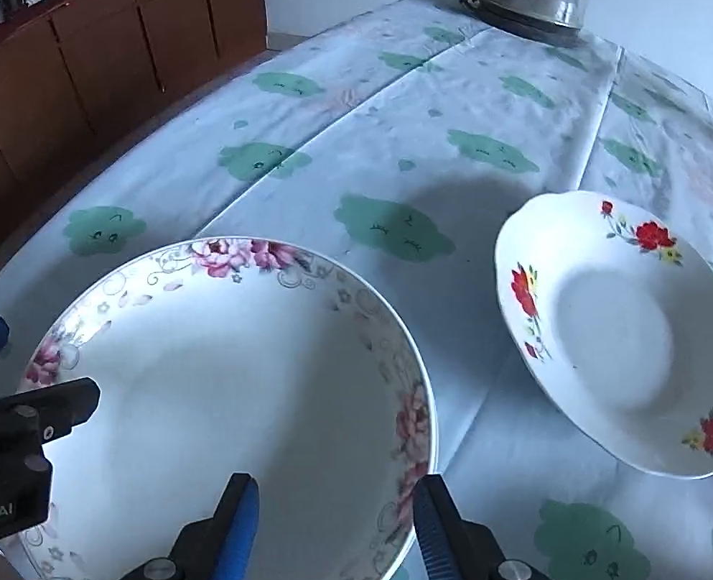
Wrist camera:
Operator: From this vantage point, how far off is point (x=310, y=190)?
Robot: 27.4 centimeters
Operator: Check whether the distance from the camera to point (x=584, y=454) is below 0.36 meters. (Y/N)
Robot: Y
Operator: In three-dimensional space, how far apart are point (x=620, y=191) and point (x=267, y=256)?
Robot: 28.2 centimeters
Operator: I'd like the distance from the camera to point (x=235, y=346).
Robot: 19.7 centimeters
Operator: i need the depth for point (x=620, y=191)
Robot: 30.4 centimeters
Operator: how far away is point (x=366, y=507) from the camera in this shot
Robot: 14.6 centimeters
